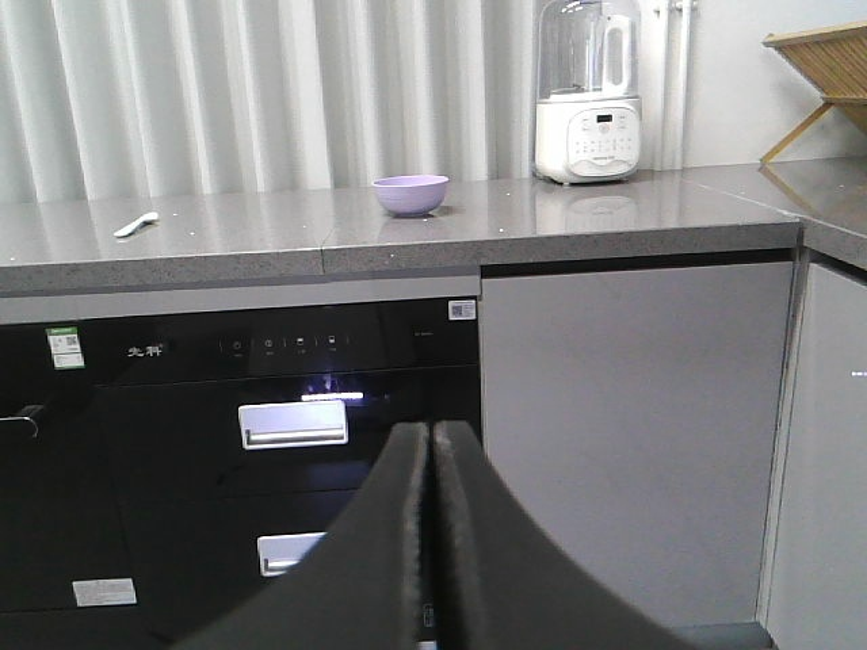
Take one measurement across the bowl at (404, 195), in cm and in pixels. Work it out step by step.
Real span ~ 11.1 cm
Endpoints: (378, 198), (444, 192)
Apparent span = sqrt((444 - 378)**2 + (198 - 192)**2) = 66 px
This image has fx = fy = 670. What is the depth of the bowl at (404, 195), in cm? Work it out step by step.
Distance from the camera = focal length * real span / apparent span = 670 * 11.1 / 66 = 112.7 cm
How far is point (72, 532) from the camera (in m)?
1.09
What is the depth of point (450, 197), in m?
1.33
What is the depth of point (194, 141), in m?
1.54
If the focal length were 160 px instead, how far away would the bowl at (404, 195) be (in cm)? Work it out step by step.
Distance from the camera = focal length * real span / apparent span = 160 * 11.1 / 66 = 26.9 cm
